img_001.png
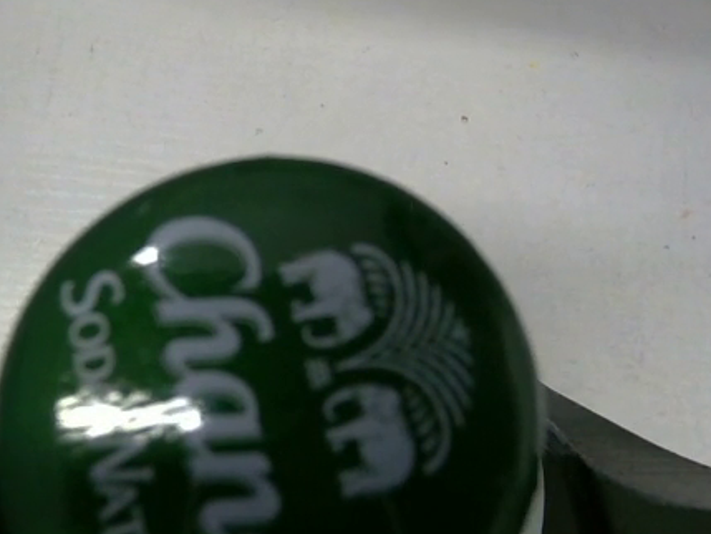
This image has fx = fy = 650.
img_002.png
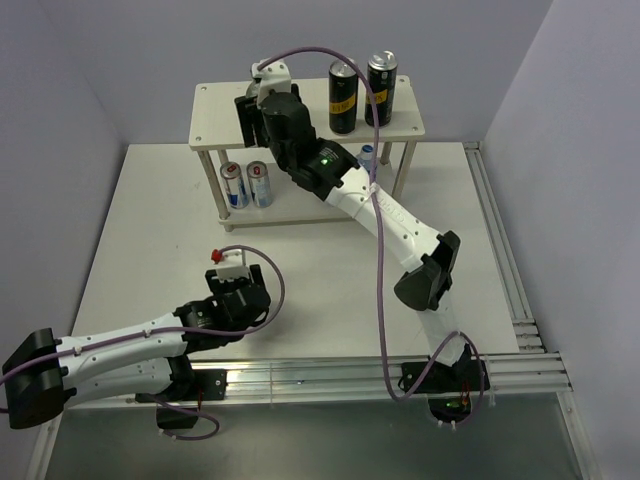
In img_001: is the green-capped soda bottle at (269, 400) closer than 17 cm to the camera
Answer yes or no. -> Yes
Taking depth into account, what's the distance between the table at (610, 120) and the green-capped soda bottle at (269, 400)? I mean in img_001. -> ~26.1 cm
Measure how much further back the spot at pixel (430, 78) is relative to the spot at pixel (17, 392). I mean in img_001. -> ~20.8 cm
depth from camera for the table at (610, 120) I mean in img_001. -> ~28.9 cm
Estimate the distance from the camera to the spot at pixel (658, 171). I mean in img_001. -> ~28.5 cm
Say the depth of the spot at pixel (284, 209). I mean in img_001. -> ~8.2 cm
